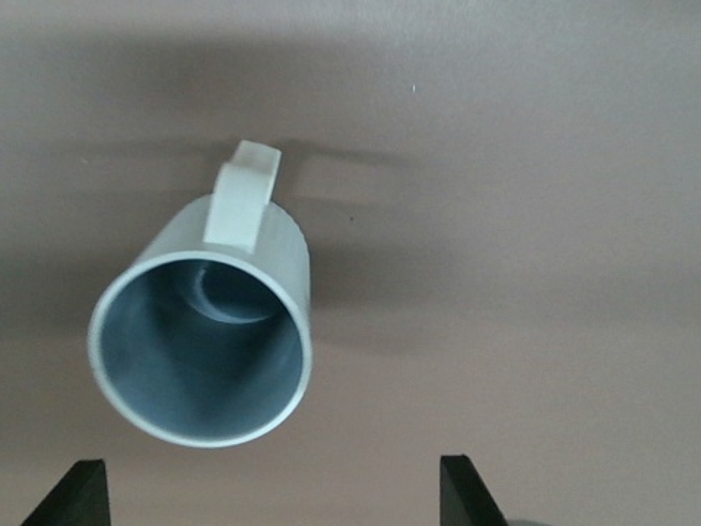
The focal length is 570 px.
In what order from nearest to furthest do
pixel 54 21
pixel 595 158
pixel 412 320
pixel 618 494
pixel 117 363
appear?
pixel 117 363
pixel 54 21
pixel 595 158
pixel 412 320
pixel 618 494

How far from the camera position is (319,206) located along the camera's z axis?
0.922ft

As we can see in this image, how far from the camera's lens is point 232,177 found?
205 mm

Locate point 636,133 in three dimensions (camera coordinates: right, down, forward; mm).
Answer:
(134, -61, 274)

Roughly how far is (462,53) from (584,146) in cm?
7.5

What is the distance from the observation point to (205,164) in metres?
0.270

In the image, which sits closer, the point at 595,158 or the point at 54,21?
the point at 54,21

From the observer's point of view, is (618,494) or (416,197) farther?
(618,494)

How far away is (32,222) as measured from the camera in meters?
0.277

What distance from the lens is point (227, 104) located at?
26.0 cm

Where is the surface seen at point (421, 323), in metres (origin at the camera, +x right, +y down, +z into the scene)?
(0.038, 0.032, 0.308)

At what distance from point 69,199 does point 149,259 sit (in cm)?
10.5

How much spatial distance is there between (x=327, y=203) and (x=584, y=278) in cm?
14.0

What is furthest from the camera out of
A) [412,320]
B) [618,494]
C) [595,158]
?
[618,494]

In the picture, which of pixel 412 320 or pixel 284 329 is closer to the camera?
pixel 284 329

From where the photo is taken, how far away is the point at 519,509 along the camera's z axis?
0.361 m

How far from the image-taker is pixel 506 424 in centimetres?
33.6

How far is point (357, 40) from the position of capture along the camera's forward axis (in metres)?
0.252

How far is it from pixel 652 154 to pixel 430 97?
0.365 ft

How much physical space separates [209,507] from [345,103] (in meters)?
0.262

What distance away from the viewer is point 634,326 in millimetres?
314

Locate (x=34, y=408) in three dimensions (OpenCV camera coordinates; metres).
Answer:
(-0.186, 0.086, 0.320)

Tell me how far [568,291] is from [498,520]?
0.680 feet
